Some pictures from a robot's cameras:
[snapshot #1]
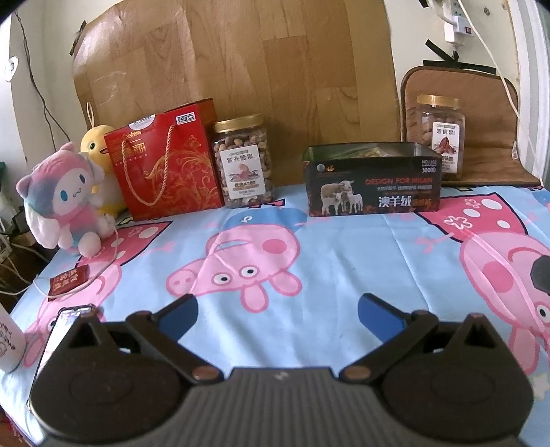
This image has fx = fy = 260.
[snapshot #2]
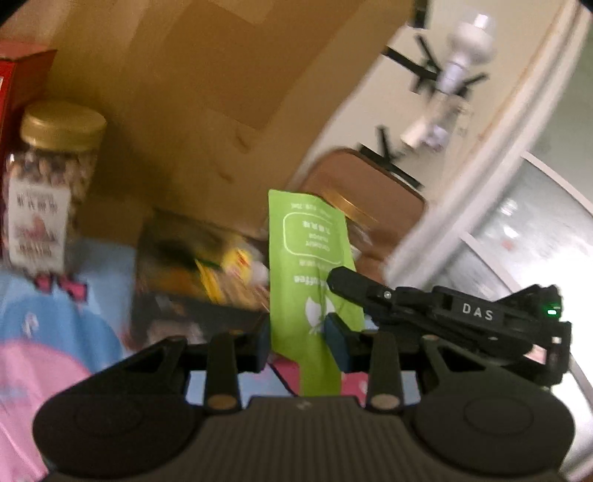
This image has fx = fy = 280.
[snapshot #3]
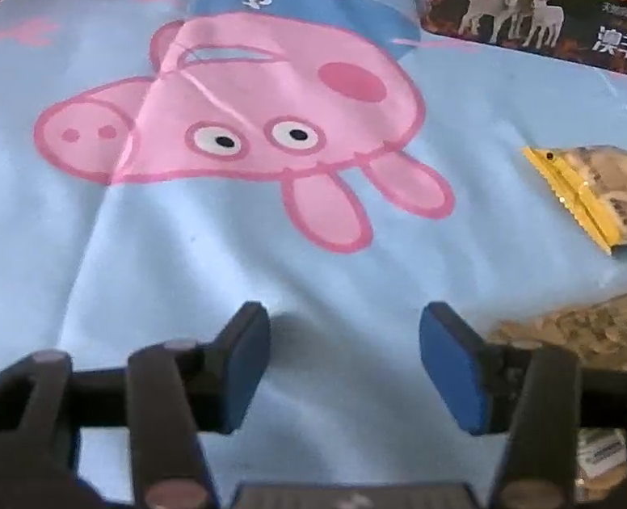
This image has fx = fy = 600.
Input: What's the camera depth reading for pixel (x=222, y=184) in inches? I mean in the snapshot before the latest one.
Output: 14.8
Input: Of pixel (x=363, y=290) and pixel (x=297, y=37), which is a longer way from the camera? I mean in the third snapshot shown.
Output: pixel (x=297, y=37)
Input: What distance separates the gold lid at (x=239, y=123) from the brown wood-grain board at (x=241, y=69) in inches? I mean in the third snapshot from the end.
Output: 6.5
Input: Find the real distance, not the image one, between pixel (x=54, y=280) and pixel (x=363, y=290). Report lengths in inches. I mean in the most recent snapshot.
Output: 3.6
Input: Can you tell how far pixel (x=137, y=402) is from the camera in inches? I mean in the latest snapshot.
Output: 3.3
